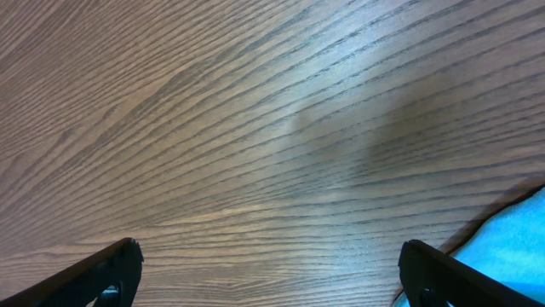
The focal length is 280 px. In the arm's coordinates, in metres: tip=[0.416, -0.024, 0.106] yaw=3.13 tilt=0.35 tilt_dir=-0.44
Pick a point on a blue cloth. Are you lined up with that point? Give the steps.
Blue cloth: at (502, 251)
Where the gripper would land: (321, 159)
Error right in the picture ≈ 0.116 m
Error up in the picture ≈ -0.046 m
Picture right, in the arm's axes = (cos(yaw), sin(yaw)) = (cos(3.13), sin(3.13)) = (-1.000, 0.012)
Picture up, in the arm's axes = (-sin(yaw), cos(yaw)) = (-0.012, -1.000)
Move = error right × picture right + error up × picture up = 0.116 × (-1.000, 0.012) + (-0.046) × (-0.012, -1.000) = (-0.115, 0.047) m
New position = tip + move = (0.416, -0.024) + (-0.115, 0.047) = (0.301, 0.023) m
Length of the move = √((-0.115)² + 0.047²) = 0.124 m
Lined up (within 0.02 m)? 0.124 ≥ 0.02, so no
